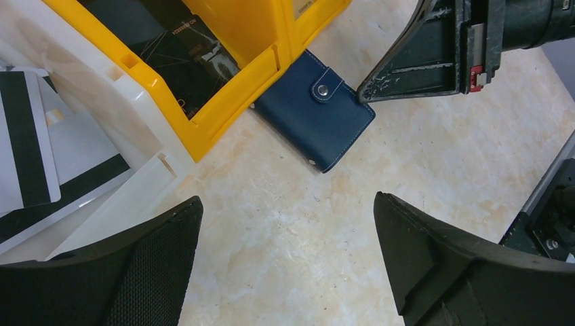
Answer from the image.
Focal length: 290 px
In the real scene, the spot at pixel (x=71, y=229) and the spot at pixel (x=180, y=238) are separated by 11.9 centimeters, point to point.
The distance between the lens and the spot at pixel (x=90, y=186) is 18.9 centimeters.
The estimated depth of the spot at pixel (x=71, y=229) from the camera is 18.3 centimeters.
From the viewpoint of this photo, the spot at pixel (x=513, y=30) is 20.9 centimeters away.
Between the spot at pixel (x=110, y=153) and the spot at pixel (x=180, y=238), the one lying at greater depth is the spot at pixel (x=110, y=153).
In the real scene, the spot at pixel (x=110, y=153) and the spot at pixel (x=165, y=140) are separated by 6.0 centimeters, point to point.
Given the spot at pixel (x=270, y=202) and the spot at pixel (x=165, y=140), the farther one from the lens is the spot at pixel (x=270, y=202).
In the real scene, the spot at pixel (x=270, y=202) and the spot at pixel (x=90, y=186) are separated by 12.8 centimeters, point to point.
